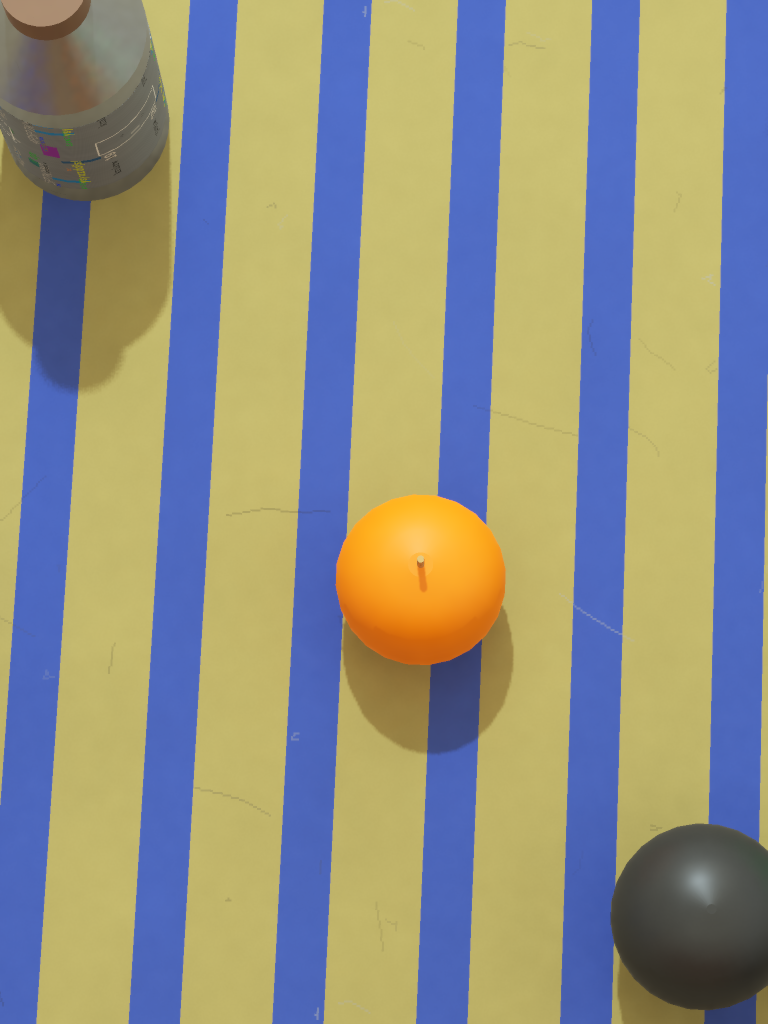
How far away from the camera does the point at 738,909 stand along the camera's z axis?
3.419ft

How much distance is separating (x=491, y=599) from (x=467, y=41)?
22.9cm

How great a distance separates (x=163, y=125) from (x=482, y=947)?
1.075 feet

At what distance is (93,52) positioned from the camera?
3.465 ft

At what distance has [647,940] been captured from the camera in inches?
41.31

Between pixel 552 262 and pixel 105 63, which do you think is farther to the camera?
pixel 552 262

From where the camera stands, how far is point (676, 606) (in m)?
1.129

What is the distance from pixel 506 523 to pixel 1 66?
0.249 meters

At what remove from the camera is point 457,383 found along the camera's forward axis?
1.147 metres

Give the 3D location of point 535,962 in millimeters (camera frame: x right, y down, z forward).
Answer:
(54, 162, 1102)

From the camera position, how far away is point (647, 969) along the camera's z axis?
105.4cm

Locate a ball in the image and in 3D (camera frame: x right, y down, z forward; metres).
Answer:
(695, 916), at (0.106, 0.137, 1.041)

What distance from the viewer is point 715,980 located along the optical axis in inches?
41.19

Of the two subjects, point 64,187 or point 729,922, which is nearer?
point 729,922

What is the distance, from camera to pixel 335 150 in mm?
1167

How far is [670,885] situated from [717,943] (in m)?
0.025

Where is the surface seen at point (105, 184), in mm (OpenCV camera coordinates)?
(-104, -123, 1148)
